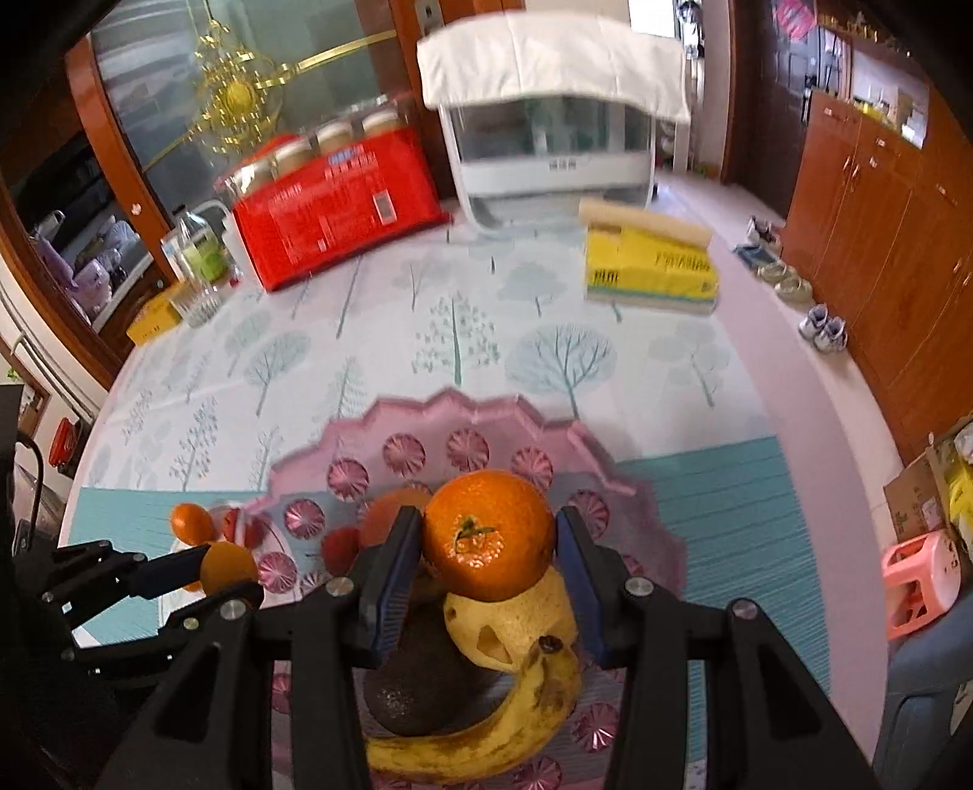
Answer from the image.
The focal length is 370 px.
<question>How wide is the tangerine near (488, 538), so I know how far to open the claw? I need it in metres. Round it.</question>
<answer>approx. 0.04 metres</answer>
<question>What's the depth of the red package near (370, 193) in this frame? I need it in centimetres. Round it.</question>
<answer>approx. 42 centimetres</answer>
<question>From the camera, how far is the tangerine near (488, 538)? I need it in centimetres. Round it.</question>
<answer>approx. 10 centimetres</answer>
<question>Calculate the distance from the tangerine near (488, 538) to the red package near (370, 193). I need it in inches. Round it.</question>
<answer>approx. 19 inches</answer>
